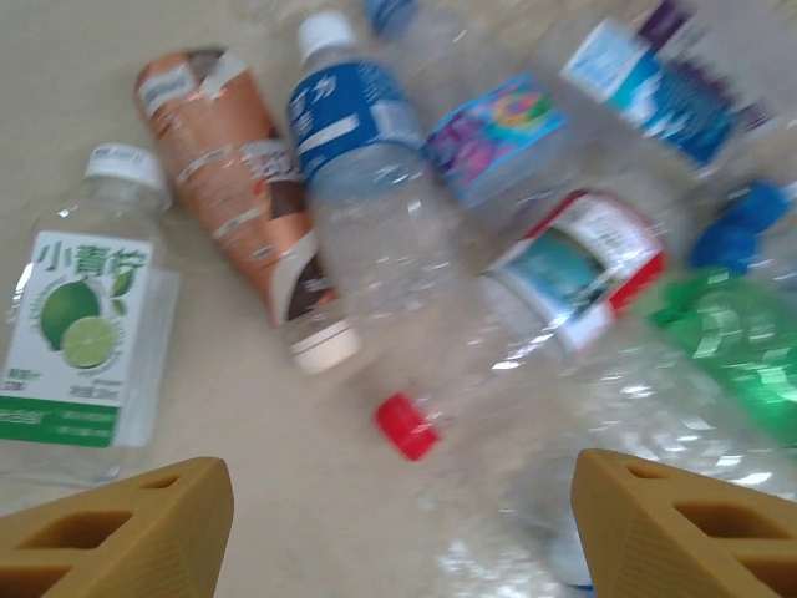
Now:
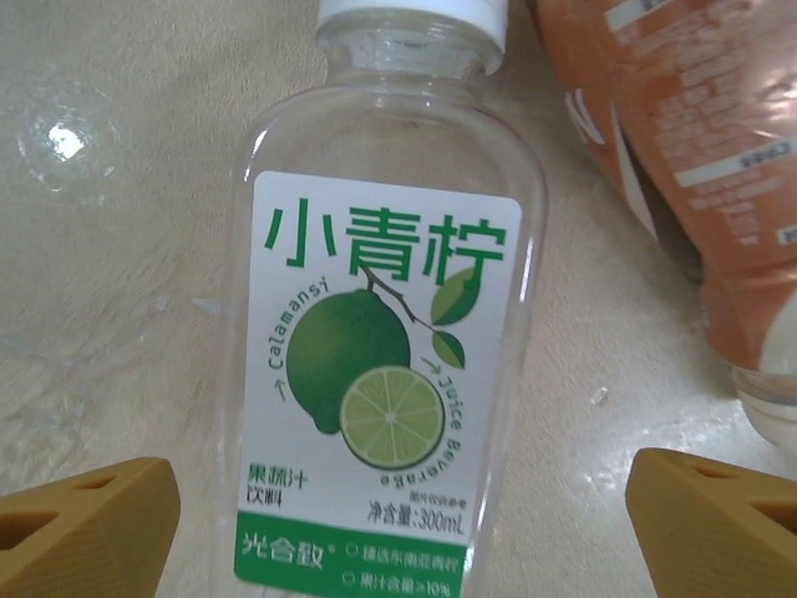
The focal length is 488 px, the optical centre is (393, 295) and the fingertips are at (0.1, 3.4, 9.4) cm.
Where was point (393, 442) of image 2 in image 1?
[88, 353]
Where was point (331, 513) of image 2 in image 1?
[50, 393]
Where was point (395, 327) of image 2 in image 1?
[94, 297]
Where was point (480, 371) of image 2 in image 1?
[132, 317]
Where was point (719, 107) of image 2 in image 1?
[211, 207]
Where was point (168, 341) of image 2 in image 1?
out of view
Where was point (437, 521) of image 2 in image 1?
[106, 394]
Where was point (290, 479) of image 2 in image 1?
[31, 376]
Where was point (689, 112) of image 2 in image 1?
[205, 209]
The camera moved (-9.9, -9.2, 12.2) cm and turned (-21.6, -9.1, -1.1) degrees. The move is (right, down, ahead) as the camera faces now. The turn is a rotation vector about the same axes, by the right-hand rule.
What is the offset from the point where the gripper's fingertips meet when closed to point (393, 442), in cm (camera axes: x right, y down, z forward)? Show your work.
In image 1: (88, 353)
Lens distortion: small
Without the rotation = (88, 353) rotated by (21.6, 9.1, 1.1) degrees = (181, 163)
Disparity in y = 163 - 442 = -279 px
Pixels from centre = 163 - 295 = -132 px
Depth = (focal length × move down - pixels from centre × move ahead) / disparity = (488 × (-9.2) - (-132) × 12.2) / (-279) = (-4489.6 - (-1610.4)) / (-279) = -2879.2 / (-279) = 10.3 cm
Right of the camera = (x - centre x) × depth / focal length = (393 - 393) × 10.3 / 488 = 0.0 cm
Down from the camera = (y - centre y) × depth / focal length = (442 - 295) × 10.3 / 488 = 3.1 cm
From the fingertips = (right, down, depth) - fingertips = (0.0, 3.1, 10.3) - (0.1, 3.4, 9.4) = (-0.1, -0.3, 0.9) cm
Is that point where the fingertips would close? maybe
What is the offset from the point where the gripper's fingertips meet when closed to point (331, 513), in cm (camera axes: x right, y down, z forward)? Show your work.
In image 1: (50, 393)
Lens distortion: small
Without the rotation = (50, 393) rotated by (21.6, 9.1, 1.1) degrees = (156, 201)
Disparity in y = 201 - 513 = -312 px
Pixels from centre = 201 - 295 = -94 px
Depth = (focal length × move down - pixels from centre × move ahead) / disparity = (488 × (-9.2) - (-94) × 12.2) / (-312) = (-4489.6 - (-1146.8)) / (-312) = -3342.8 / (-312) = 10.7 cm
Right of the camera = (x - centre x) × depth / focal length = (331 - 393) × 10.7 / 488 = -1.4 cm
Down from the camera = (y - centre y) × depth / focal length = (513 - 295) × 10.7 / 488 = 4.8 cm
From the fingertips = (right, down, depth) - fingertips = (-1.4, 4.8, 10.7) - (0.1, 3.4, 9.4) = (-1.5, 1.4, 1.3) cm
Is that point where the fingertips would close? no
